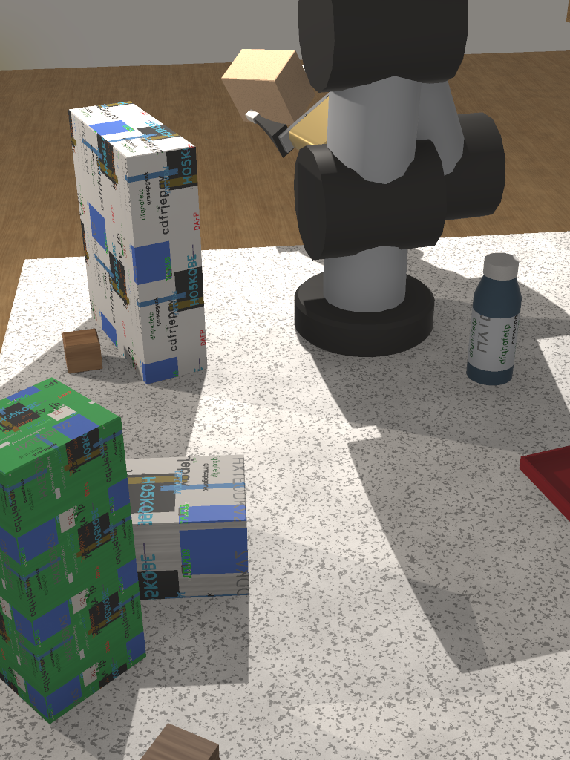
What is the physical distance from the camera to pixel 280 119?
1.246 m

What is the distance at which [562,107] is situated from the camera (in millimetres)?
4287

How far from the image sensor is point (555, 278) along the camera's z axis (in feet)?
3.709

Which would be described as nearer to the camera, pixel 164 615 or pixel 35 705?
pixel 35 705

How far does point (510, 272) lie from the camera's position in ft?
2.906

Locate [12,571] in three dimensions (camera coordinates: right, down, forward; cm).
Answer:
(-14.7, 10.3, 55.4)

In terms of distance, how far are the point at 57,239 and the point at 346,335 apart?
2.309 metres

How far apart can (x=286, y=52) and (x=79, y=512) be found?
80.9 cm

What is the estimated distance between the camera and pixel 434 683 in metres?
0.631

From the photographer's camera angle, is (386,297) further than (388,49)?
Yes

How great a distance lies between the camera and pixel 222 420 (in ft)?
2.915

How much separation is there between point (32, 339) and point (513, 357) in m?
0.466

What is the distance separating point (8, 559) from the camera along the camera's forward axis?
1.809 ft

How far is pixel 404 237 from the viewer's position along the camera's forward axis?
3.104 ft

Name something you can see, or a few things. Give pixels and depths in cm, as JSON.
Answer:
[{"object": "block", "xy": [82, 350], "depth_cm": 95.0}, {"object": "box", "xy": [269, 84], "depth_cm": 120.2}]

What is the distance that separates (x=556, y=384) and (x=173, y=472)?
400 millimetres

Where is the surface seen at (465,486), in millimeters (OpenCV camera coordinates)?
(142, 84, 804)
